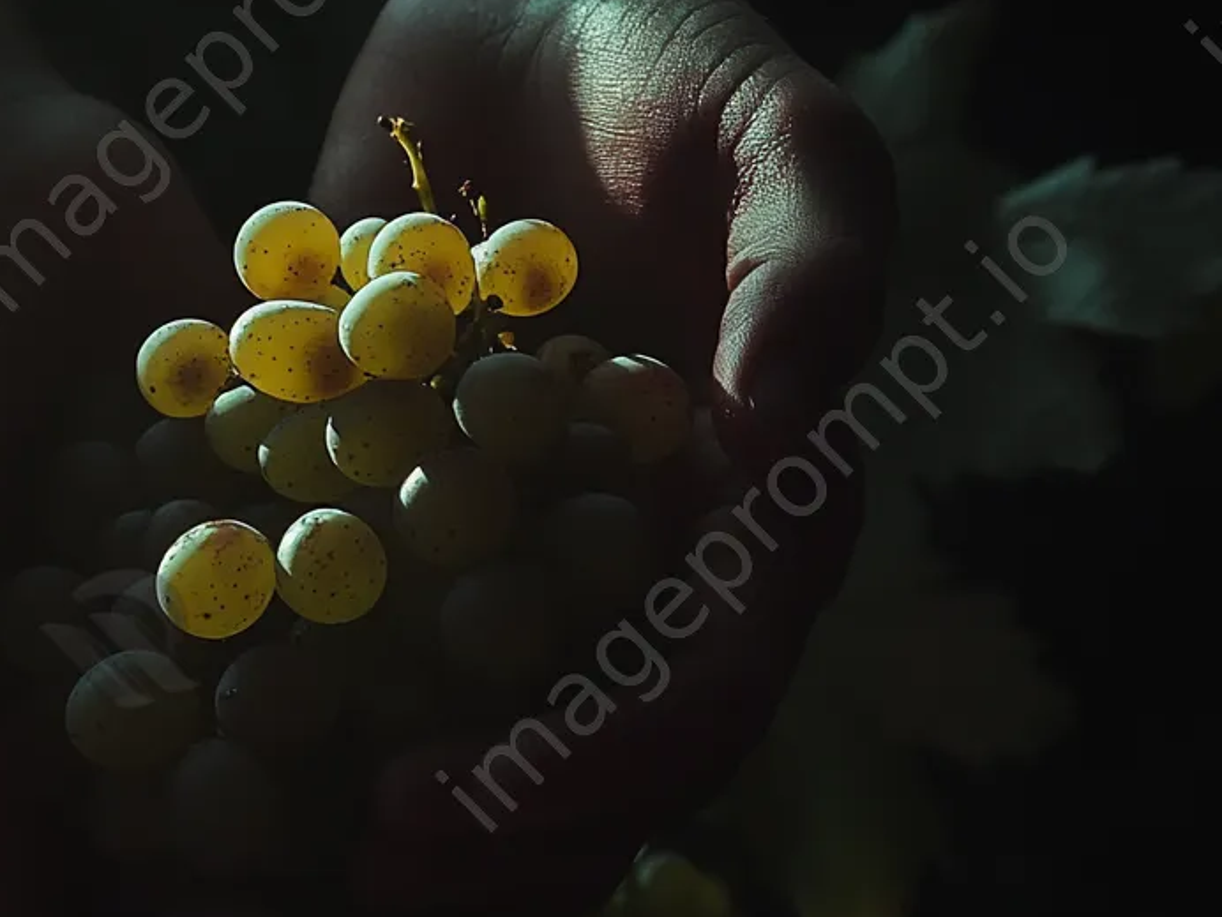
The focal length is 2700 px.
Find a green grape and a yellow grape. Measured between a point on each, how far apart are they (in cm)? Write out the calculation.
Green grape: pixel (228, 813), depth ≈ 38.8 cm
Yellow grape: pixel (294, 352), depth ≈ 41.1 cm
Offset in the image plane ≈ 6.8 cm
Depth offset = 41.1 − 38.8 = 2.3 cm
Straight-line distance = √(offset in the image plane² + depth offset²) = √(6.8² + 2.3²) = 7.2 cm
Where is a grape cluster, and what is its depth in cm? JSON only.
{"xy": [325, 654], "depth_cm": 40.4}
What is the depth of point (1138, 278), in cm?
50.8
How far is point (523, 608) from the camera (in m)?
0.39
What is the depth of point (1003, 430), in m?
0.52
